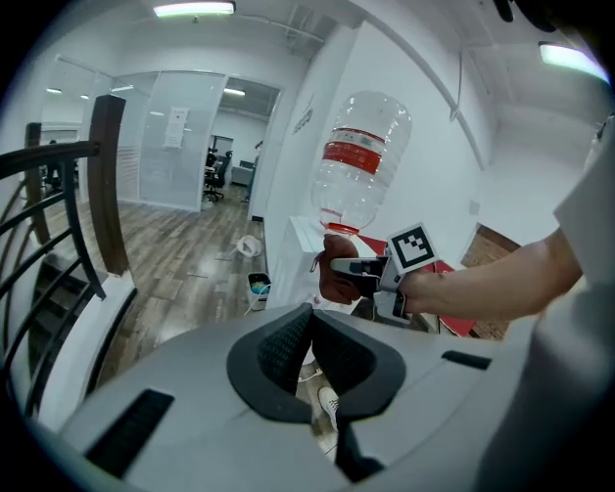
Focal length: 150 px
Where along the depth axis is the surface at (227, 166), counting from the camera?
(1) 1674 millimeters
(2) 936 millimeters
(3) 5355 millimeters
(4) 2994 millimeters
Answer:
4
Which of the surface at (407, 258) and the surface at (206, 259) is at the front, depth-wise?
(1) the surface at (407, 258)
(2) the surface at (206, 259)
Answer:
1
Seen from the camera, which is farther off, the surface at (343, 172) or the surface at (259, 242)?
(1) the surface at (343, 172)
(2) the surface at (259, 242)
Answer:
2
